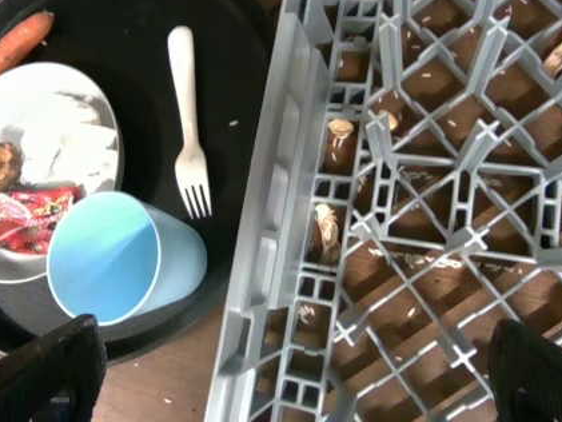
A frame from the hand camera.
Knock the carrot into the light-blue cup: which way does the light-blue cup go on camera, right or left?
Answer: Right.
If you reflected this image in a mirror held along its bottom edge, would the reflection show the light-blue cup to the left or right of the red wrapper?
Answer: Right.
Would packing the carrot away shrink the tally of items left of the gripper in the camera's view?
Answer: Yes.
